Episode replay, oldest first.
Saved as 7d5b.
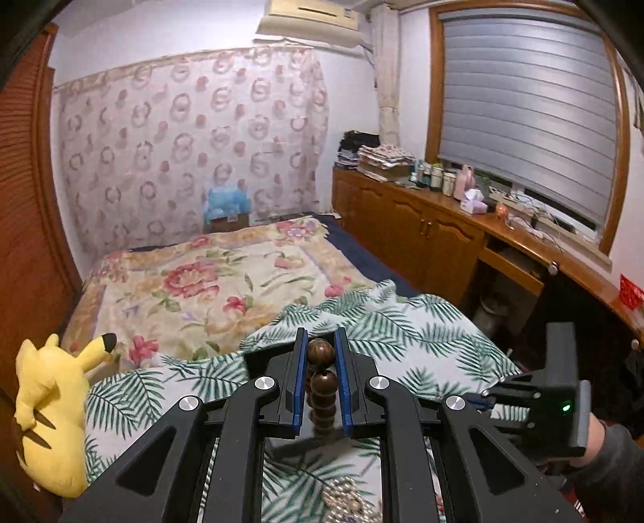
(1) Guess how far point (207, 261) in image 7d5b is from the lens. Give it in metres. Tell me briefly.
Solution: About 1.10 m.
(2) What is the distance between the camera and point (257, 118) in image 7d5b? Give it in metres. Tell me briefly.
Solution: Roughly 1.63 m from the viewpoint.
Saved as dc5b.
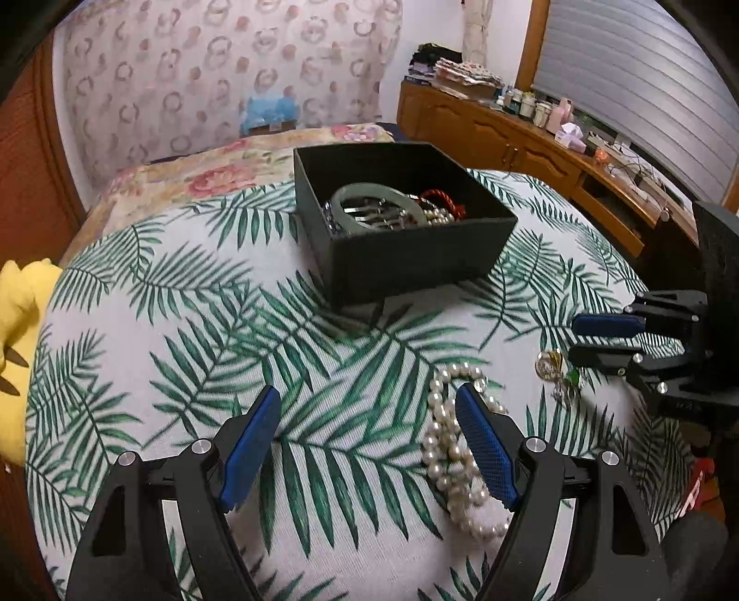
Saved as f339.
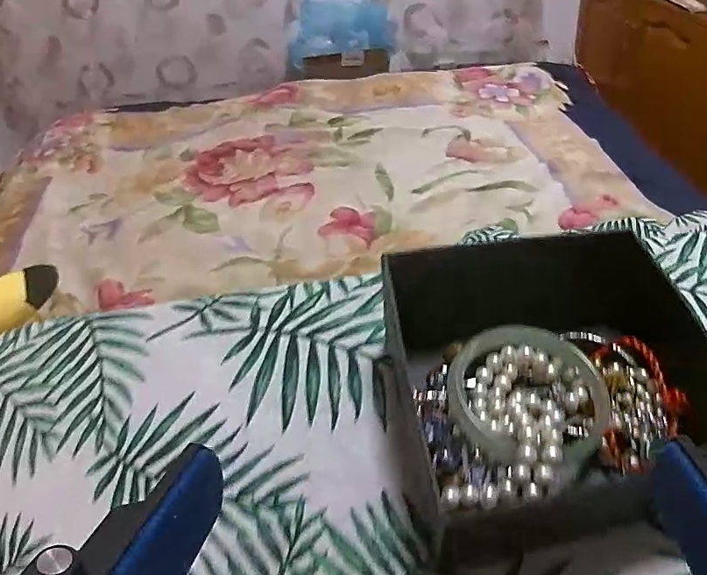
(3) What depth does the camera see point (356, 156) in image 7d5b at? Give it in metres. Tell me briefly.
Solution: 1.90 m or so.
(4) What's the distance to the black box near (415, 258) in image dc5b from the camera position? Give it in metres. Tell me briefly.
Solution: 0.16 m from the camera.
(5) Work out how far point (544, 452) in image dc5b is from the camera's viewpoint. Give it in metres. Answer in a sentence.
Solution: Its depth is about 0.07 m.
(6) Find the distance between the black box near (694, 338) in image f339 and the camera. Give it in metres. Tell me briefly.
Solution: About 0.20 m from the camera.
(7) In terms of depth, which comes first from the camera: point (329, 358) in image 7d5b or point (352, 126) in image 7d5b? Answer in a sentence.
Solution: It's point (329, 358) in image 7d5b.
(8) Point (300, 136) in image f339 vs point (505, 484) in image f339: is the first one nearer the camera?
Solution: no
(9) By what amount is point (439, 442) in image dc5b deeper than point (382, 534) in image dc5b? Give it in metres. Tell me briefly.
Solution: Close to 0.03 m.
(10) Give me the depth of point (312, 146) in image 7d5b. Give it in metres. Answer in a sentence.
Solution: It's roughly 1.93 m from the lens.
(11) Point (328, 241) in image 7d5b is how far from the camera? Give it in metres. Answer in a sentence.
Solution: It's about 1.33 m away.
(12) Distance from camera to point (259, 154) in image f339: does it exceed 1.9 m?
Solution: no
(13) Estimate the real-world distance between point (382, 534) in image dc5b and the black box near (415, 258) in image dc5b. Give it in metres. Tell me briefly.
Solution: Roughly 0.15 m.
